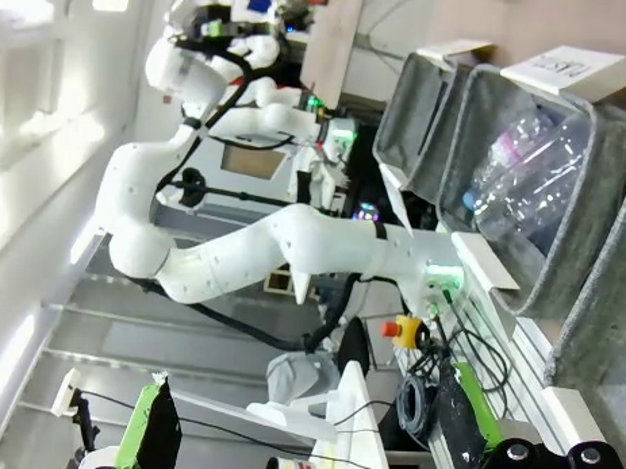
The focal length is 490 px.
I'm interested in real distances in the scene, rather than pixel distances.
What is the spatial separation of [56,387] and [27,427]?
1.387 ft

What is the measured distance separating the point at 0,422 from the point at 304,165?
8.424 feet

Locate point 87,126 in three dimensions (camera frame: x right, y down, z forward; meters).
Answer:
(-1.931, -0.961, 3.893)

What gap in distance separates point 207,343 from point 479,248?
12.562ft

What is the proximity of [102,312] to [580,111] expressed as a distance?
412.6cm

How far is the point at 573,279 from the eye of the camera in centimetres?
42.7

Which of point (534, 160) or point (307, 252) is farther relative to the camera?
point (307, 252)

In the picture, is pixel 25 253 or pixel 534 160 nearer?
pixel 534 160

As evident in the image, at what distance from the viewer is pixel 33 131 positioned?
9.496 ft

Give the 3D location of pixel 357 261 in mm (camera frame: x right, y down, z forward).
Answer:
(88, 53, 972)

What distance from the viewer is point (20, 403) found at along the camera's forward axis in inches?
112.94

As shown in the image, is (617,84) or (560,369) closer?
(560,369)

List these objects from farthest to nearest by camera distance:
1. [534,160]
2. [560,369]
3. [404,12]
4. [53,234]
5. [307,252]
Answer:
[53,234]
[404,12]
[307,252]
[534,160]
[560,369]

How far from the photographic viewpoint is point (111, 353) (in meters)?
3.655

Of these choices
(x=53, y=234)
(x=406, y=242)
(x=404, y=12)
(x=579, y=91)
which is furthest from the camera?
(x=53, y=234)

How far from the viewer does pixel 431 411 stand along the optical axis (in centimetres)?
97.9

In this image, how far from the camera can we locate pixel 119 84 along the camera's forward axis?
453.3 centimetres

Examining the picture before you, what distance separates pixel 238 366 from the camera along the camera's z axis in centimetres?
402.8

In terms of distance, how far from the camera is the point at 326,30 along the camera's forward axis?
7.618 ft

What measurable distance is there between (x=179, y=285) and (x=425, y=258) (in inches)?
19.28

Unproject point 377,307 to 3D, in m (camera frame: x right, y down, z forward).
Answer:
(0.388, 0.431, 2.901)

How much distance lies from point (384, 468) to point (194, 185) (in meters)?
1.345

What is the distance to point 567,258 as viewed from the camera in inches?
16.32
